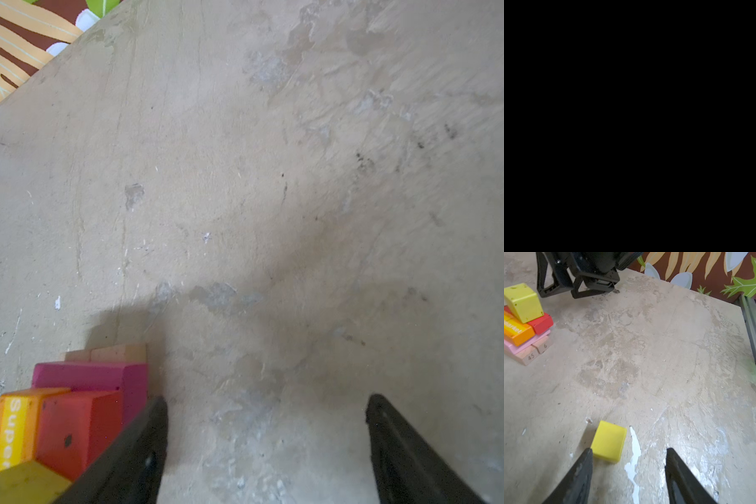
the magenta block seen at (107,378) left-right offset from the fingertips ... 6.7 cm to the left
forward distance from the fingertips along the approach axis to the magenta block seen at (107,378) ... 2.5 cm
